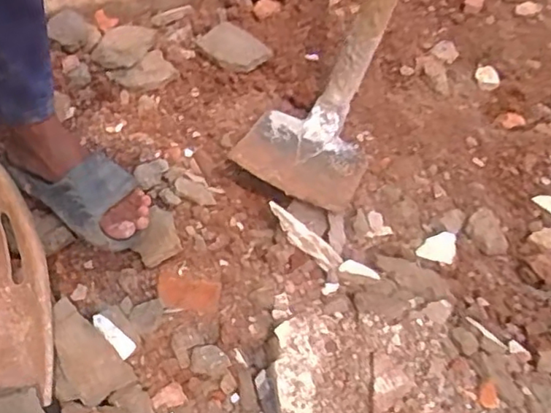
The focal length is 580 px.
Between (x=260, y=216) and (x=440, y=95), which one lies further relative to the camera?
(x=440, y=95)

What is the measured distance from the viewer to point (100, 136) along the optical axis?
2.816 feet

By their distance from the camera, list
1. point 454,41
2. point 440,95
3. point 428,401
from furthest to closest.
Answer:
1. point 454,41
2. point 440,95
3. point 428,401

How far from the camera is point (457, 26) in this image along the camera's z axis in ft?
4.017

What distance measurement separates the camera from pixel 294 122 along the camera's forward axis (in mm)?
943

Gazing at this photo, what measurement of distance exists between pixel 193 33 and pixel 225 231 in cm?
46.1

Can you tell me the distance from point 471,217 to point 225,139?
1.198 ft

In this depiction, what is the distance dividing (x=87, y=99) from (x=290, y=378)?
1.783 feet

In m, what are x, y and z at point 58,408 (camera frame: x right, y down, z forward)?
(-0.251, 0.236, 0.617)

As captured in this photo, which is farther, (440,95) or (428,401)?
(440,95)

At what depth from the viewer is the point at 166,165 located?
817mm

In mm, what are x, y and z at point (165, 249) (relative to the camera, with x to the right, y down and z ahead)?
(-145, 57, 745)

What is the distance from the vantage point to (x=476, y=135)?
3.325 ft

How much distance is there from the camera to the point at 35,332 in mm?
612

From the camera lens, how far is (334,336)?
690 millimetres

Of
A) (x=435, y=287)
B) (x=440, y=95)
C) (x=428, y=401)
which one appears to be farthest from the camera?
(x=440, y=95)

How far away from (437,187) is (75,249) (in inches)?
21.22

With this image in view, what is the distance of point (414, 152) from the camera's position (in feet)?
3.196

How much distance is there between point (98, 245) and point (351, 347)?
33.2 cm

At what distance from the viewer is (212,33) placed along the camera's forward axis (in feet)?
3.455

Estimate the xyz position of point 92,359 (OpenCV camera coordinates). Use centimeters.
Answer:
(-21.6, 18.1, 64.2)

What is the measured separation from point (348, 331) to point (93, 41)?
2.070ft
